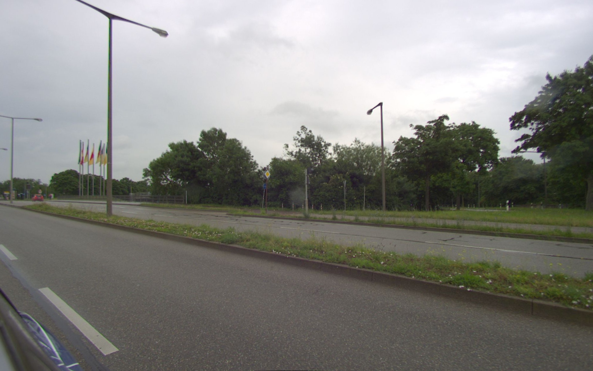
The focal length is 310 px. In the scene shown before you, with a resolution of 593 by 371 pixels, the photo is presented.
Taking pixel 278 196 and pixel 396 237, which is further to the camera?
pixel 278 196

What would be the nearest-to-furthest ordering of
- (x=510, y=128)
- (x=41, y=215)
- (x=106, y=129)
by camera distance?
1. (x=106, y=129)
2. (x=41, y=215)
3. (x=510, y=128)

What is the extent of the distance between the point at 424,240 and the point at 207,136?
3436 centimetres

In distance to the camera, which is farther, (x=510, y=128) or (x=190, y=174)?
(x=190, y=174)

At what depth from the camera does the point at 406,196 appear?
141 feet

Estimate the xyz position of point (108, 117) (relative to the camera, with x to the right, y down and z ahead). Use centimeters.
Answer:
(-888, -314, 1494)

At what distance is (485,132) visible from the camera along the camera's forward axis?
1917 inches

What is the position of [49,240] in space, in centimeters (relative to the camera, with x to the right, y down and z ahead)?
(-744, 168, 944)

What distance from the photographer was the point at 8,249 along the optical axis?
7945 millimetres

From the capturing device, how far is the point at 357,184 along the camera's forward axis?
122 ft

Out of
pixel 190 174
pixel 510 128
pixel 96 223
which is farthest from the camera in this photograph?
pixel 190 174

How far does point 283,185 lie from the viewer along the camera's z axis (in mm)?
36103

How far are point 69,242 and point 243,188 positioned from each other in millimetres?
28792

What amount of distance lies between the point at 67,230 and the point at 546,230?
694 inches

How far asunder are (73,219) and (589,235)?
2178 cm

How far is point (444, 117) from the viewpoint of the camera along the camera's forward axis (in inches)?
1230

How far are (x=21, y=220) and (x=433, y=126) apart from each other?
34.2m

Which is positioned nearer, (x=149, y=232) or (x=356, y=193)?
(x=149, y=232)

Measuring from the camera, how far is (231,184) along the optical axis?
3694 cm

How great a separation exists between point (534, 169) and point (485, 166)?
4147cm

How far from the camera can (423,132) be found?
114 ft

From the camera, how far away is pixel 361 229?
42.1 ft

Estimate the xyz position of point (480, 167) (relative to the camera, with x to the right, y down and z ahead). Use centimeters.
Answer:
(2874, -259, 4707)
